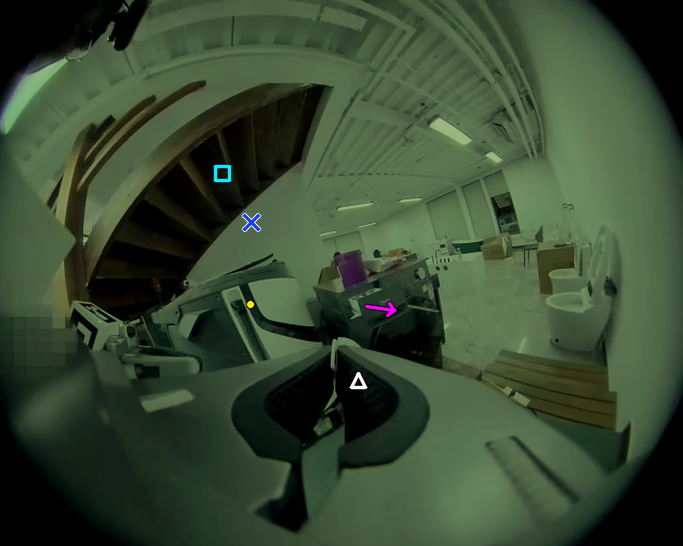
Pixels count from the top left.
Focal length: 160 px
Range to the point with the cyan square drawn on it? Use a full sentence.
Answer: Along the camera's viewing axis, the point with the cyan square drawn on it is 1.017 metres out.
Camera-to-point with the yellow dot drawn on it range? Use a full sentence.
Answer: The point with the yellow dot drawn on it sits 0.621 metres from the camera.
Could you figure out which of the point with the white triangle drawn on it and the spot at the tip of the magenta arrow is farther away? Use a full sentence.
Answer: Comparing how far the point with the white triangle drawn on it and the spot at the tip of the magenta arrow are from the camera, the farther is the spot at the tip of the magenta arrow.
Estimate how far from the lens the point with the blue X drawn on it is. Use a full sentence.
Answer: From the look of it, the point with the blue X drawn on it is 1.771 metres from the camera.
